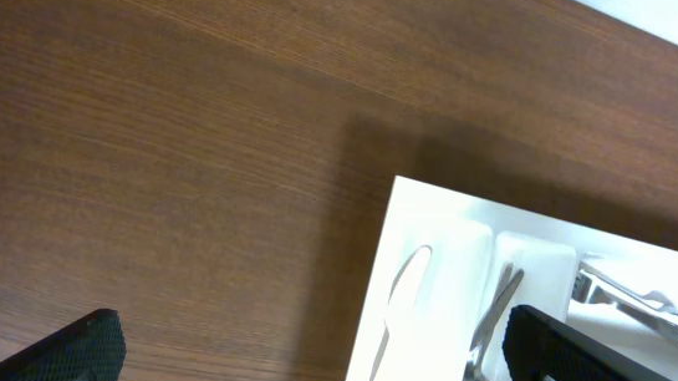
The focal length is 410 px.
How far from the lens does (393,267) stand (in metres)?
0.34

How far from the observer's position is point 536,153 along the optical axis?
39.4 centimetres

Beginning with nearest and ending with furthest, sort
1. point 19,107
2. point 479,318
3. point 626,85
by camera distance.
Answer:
point 19,107 < point 479,318 < point 626,85

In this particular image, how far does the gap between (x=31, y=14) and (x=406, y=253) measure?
346 millimetres

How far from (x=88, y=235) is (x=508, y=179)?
0.36 m

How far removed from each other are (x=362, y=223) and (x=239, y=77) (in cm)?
15.9

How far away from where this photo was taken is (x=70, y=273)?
29.3 cm

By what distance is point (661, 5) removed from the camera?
388 millimetres

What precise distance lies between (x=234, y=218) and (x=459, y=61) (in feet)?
0.80

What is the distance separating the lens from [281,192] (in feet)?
1.09

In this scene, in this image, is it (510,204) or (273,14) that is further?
(510,204)

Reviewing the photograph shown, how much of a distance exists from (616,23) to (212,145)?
0.41m

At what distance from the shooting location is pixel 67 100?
11.39 inches

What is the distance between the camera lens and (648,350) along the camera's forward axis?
42.9 centimetres

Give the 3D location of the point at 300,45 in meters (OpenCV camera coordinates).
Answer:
(-0.032, -0.120, 0.333)

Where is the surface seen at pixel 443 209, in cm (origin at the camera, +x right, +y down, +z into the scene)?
(8.0, 1.5, 31.6)

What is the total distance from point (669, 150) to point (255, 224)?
43.3 centimetres

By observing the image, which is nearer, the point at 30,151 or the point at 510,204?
the point at 30,151

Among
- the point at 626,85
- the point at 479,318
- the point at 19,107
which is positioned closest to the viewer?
the point at 19,107

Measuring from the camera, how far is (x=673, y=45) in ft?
1.42

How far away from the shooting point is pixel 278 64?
32.9 centimetres

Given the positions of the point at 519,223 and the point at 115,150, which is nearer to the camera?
the point at 115,150

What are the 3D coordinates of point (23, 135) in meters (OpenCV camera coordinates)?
(-0.233, -0.041, 0.282)
